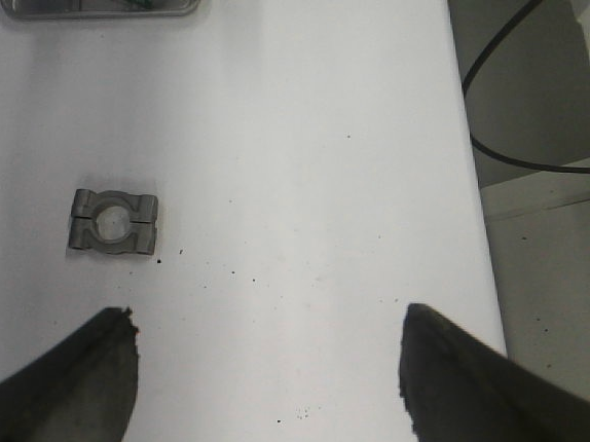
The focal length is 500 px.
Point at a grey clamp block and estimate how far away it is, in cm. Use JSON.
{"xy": [139, 238], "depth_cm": 31.4}
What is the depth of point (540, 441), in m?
0.066
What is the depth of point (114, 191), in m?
0.325
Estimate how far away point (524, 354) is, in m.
0.656
